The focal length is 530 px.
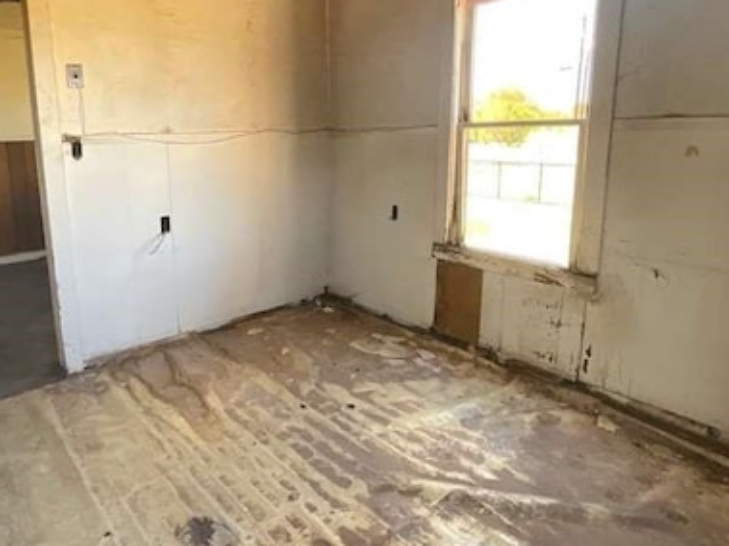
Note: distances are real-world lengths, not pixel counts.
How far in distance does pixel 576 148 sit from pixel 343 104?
1.72m

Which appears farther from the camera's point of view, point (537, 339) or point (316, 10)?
point (316, 10)

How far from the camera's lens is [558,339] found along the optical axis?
292cm

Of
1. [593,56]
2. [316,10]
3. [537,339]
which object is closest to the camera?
[593,56]

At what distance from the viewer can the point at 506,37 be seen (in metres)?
2.86

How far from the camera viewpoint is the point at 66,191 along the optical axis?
2676 millimetres

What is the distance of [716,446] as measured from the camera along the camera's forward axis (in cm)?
247

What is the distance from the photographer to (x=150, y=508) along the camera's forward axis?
1948 millimetres

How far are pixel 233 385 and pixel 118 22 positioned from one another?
2.10 meters

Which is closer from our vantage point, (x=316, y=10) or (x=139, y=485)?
(x=139, y=485)

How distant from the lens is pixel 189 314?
3.42 meters

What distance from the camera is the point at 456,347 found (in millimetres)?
3367

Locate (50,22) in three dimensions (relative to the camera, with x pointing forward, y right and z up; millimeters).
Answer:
(2435, -1610, 1289)

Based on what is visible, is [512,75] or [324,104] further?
[324,104]

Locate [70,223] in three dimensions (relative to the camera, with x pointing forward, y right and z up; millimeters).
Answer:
(2730, -1628, 274)

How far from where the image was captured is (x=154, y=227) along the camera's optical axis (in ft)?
10.2

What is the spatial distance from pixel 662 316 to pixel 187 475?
214 cm

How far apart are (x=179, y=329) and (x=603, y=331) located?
7.96ft

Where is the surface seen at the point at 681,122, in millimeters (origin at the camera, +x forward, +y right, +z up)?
(2332, 1292, 641)

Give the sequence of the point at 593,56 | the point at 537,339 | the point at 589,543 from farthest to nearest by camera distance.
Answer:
the point at 537,339 → the point at 593,56 → the point at 589,543

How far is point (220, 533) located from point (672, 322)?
2058 mm

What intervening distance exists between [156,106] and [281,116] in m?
0.94

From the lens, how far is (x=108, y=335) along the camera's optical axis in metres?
3.03
